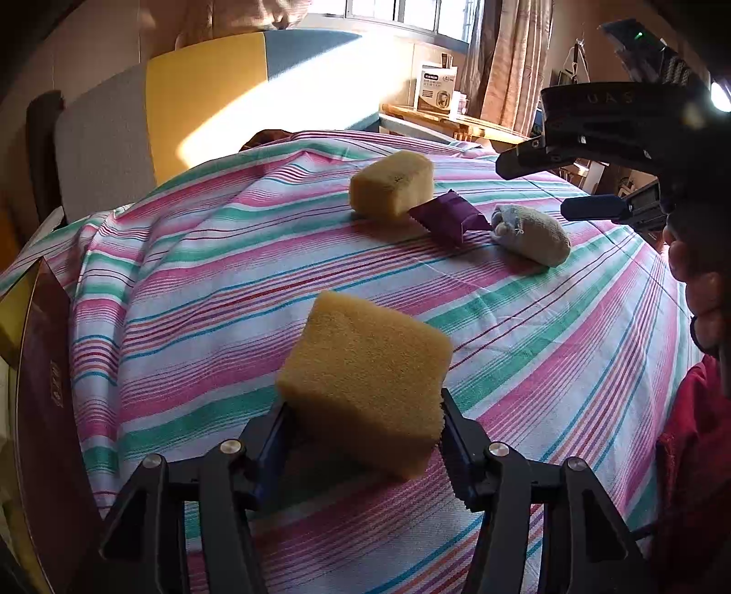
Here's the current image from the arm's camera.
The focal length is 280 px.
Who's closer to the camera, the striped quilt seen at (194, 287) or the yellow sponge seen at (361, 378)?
yellow sponge
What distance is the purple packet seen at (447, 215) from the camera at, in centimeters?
21.2
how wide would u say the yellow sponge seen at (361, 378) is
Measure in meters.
0.059
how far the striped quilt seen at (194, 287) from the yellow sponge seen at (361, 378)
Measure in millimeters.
142
